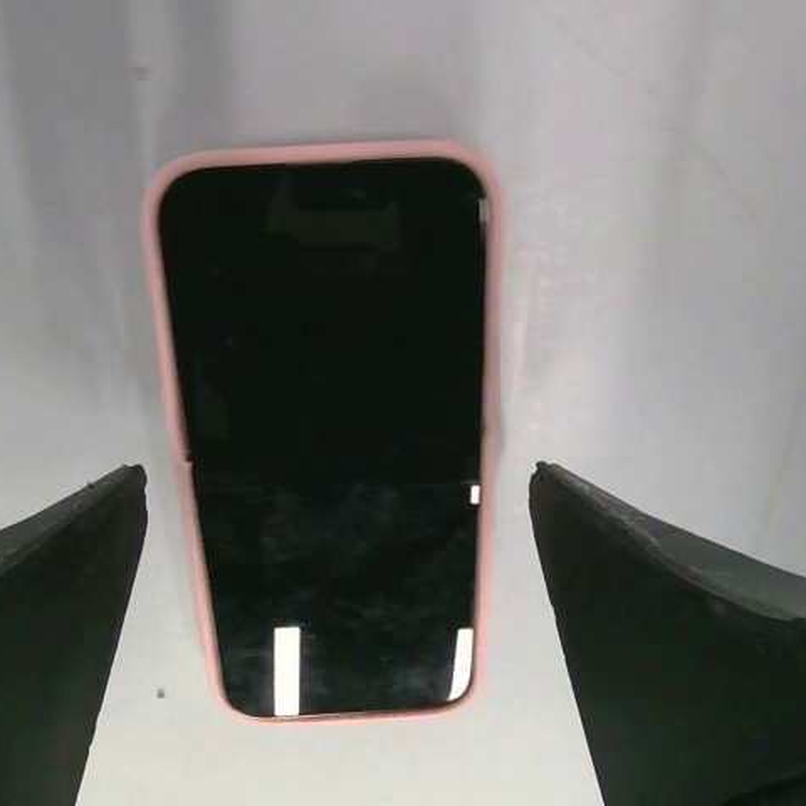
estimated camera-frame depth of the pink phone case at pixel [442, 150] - 140 mm.
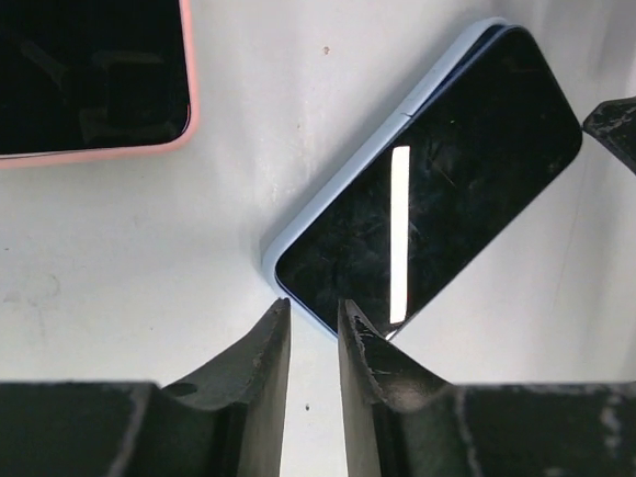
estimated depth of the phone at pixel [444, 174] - 189 mm.
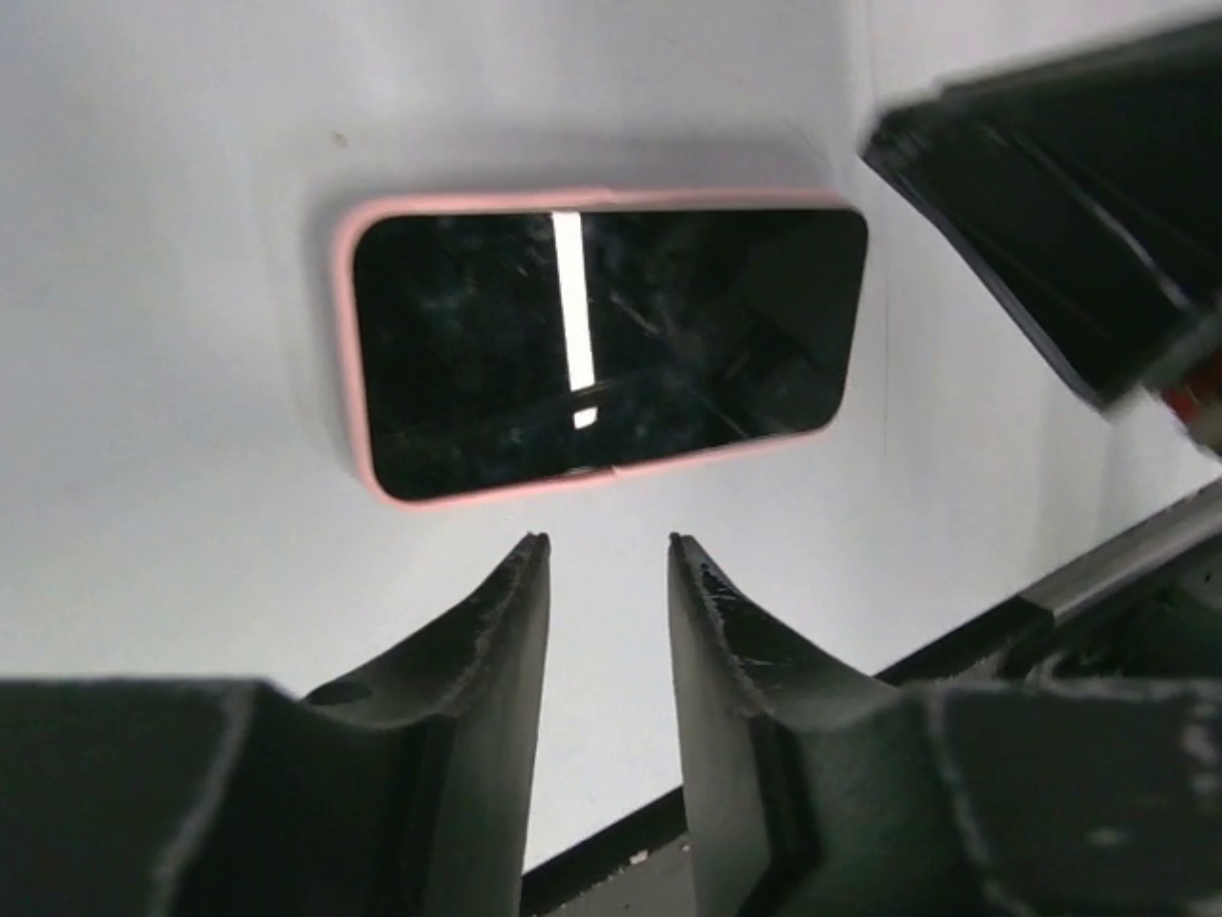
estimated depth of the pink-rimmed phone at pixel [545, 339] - 188 mm.
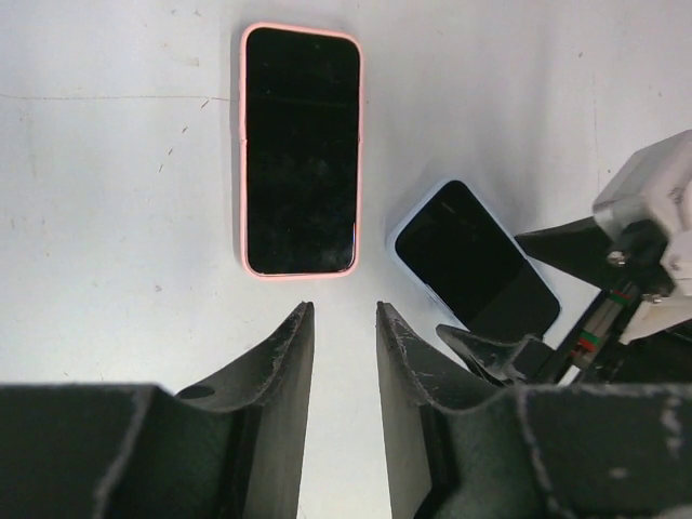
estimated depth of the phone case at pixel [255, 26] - 245 mm.
